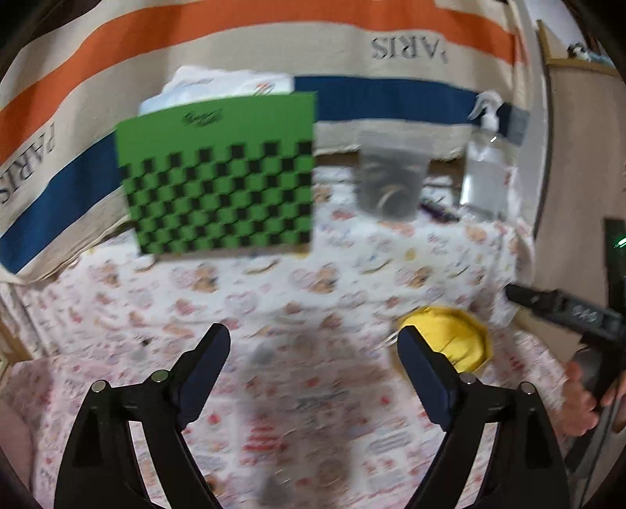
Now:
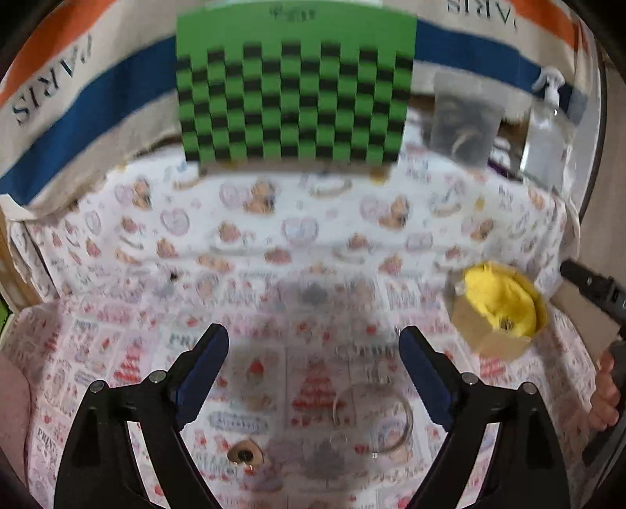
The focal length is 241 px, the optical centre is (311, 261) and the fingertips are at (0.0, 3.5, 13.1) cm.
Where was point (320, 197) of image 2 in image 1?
[253, 274]
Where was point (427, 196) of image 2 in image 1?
[352, 260]
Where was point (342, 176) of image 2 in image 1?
[269, 256]
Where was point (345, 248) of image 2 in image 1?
[284, 314]
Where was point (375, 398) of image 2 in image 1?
[315, 441]
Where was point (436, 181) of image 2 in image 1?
[359, 246]
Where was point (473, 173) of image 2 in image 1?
[400, 228]
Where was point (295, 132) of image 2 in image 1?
[219, 227]
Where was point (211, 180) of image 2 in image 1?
[163, 265]
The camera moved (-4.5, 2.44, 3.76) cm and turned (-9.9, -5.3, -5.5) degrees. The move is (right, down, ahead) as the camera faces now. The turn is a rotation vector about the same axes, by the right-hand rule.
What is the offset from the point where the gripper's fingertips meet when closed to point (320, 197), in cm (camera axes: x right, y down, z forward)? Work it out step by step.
Match in image 1: (253, 274)
Lens distortion: small
Corrected for the turn = (253, 274) rotated by (9.9, 5.3, 5.5) degrees = (277, 228)
Parallax in x = 277 - 320 = -43 px
Pixels from centre = 277 - 311 = -34 px
Depth = (focal length * move right - pixels from centre * move ahead) / parallax = (241 * (-4.5) - (-34) * 3.76) / (-43) = (-1084.5 - (-127.84)) / (-43) = -956.66 / (-43) = 22.2 cm
Right of the camera = (x - centre x) * depth / focal length = (320 - 311) * 22.2 / 241 = 0.8 cm
Down from the camera = (y - centre y) * depth / focal length = (197 - 261) * 22.2 / 241 = -5.9 cm
From the fingertips = (right, down, depth) - fingertips = (0.8, -5.9, 22.2) - (0.0, 3.5, 13.1) = (0.8, -9.4, 9.1) cm
Between the fingers? no
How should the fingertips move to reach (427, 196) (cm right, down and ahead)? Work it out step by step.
Match in image 1: (352, 260)
Lens distortion: too large to triangulate
Depth: about 21.6 cm
Right of the camera: about 11.6 cm
Down from the camera: about -6.5 cm
From the fingertips = (right, down, depth) - fingertips = (11.6, -6.5, 21.6) - (0.0, 3.5, 13.1) = (11.6, -10.0, 8.5) cm
Between the fingers? no
